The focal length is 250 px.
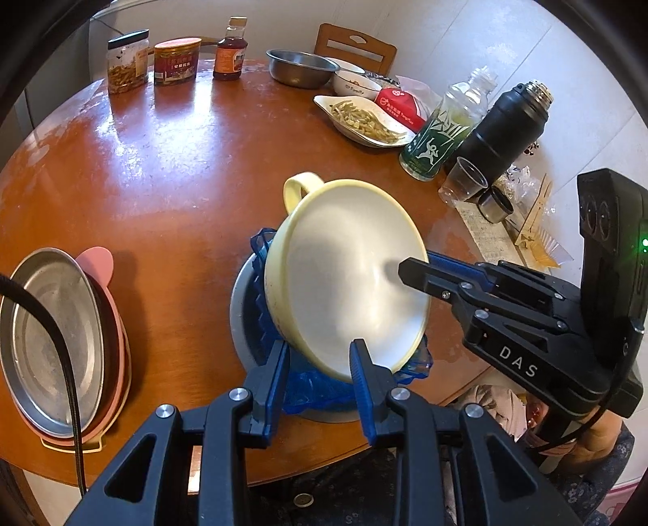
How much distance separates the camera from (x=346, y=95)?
1.329ft

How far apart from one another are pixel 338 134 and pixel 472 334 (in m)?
0.375

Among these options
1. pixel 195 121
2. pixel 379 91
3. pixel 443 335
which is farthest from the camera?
pixel 379 91

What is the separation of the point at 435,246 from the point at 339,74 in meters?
0.453

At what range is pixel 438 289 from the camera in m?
0.129

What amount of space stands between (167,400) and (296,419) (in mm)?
100

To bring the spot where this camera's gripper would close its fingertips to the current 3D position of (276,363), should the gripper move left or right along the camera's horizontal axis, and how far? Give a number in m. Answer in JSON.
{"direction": "left", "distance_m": 0.018}

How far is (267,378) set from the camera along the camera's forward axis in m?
0.087

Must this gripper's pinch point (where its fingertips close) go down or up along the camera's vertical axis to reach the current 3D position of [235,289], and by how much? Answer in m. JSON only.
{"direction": "up", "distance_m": 0.030}

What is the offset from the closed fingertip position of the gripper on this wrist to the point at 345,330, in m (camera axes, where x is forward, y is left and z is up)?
(0.015, -0.014, 0.006)

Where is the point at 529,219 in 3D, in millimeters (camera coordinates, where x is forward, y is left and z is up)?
(379, -444, 134)

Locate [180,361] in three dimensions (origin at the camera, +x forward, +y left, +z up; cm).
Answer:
(16.0, 10.7, -6.0)

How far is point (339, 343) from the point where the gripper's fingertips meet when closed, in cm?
1.4

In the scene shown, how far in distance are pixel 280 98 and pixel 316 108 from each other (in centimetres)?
7.1

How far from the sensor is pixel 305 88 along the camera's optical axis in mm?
415

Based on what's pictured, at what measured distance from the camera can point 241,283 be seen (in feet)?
0.514

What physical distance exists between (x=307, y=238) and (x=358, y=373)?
0.074 meters

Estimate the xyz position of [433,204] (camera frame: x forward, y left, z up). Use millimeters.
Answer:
(352, -178, 124)

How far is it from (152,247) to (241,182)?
11.9cm

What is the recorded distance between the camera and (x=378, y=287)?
16.2cm

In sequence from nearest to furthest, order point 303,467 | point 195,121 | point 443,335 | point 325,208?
1. point 325,208
2. point 303,467
3. point 443,335
4. point 195,121

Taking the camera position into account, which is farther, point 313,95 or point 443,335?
point 313,95

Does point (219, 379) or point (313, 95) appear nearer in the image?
point (219, 379)

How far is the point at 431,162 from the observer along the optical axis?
1.082 ft

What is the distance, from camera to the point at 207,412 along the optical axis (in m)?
0.066

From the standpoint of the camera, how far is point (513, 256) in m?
0.392

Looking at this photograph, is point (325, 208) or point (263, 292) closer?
point (325, 208)
